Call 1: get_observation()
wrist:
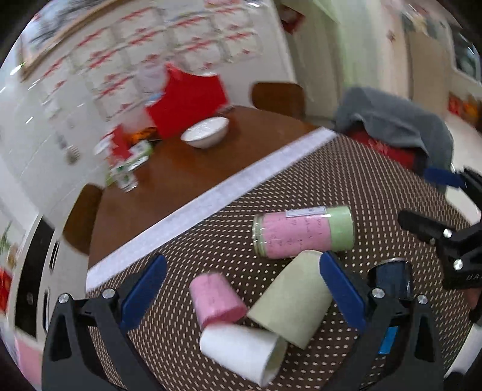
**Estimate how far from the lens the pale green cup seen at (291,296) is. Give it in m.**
0.162 metres

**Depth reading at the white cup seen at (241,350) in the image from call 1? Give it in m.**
0.147 metres

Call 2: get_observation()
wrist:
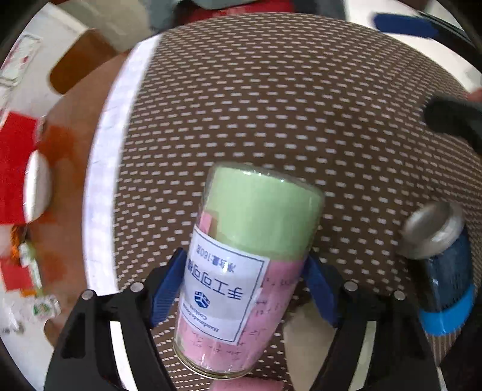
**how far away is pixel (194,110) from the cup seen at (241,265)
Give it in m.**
0.141 metres

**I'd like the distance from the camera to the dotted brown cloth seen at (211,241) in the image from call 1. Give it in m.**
0.331 metres

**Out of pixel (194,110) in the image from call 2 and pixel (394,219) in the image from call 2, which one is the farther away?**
pixel (194,110) in the image from call 2

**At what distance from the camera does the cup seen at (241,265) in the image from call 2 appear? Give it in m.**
0.079 metres

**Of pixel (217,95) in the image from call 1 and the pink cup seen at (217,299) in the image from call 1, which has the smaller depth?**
the pink cup seen at (217,299) in the image from call 1

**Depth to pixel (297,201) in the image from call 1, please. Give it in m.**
0.336 metres

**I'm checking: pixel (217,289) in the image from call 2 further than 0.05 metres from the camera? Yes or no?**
yes

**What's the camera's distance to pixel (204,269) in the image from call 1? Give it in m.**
0.295 metres

